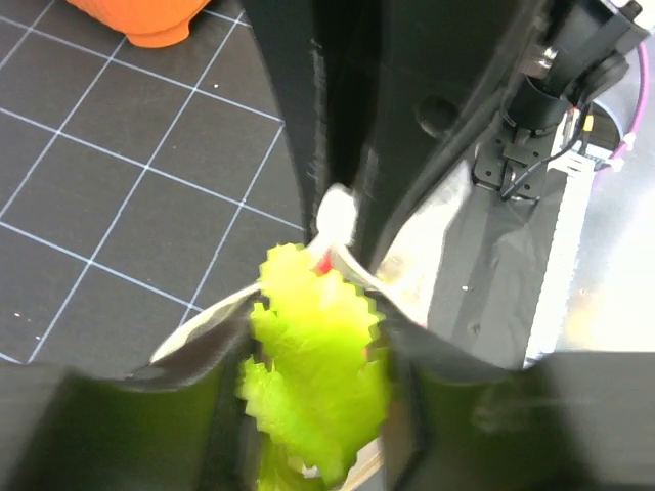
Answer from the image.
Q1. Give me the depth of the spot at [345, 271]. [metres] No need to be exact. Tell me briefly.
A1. Roughly 0.13 m.

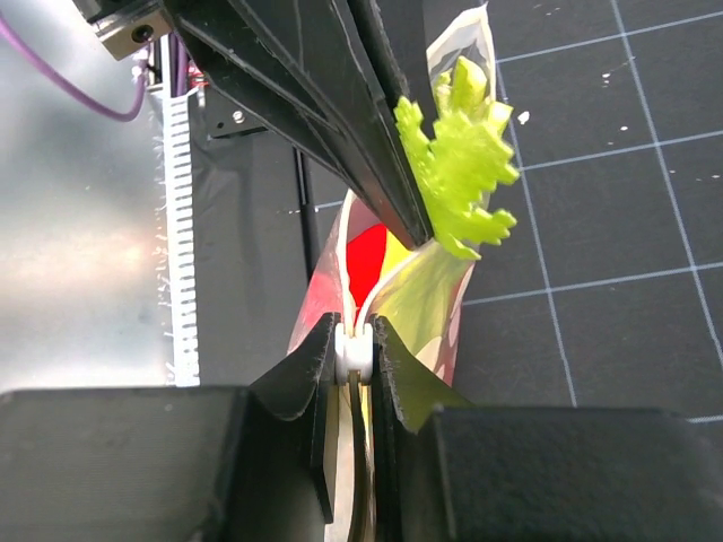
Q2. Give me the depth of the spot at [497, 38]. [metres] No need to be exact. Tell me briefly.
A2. Roughly 0.39 m.

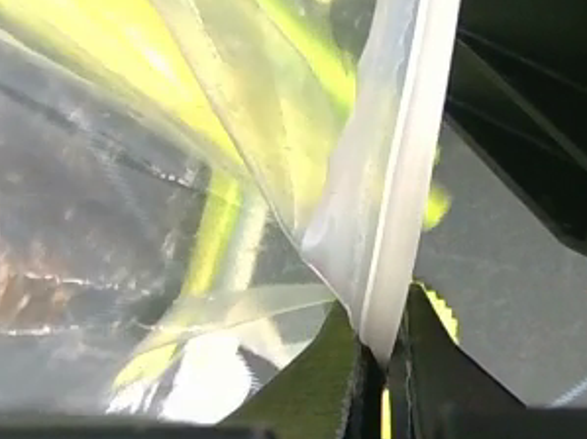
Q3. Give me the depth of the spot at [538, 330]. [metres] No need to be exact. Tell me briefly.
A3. Roughly 0.24 m.

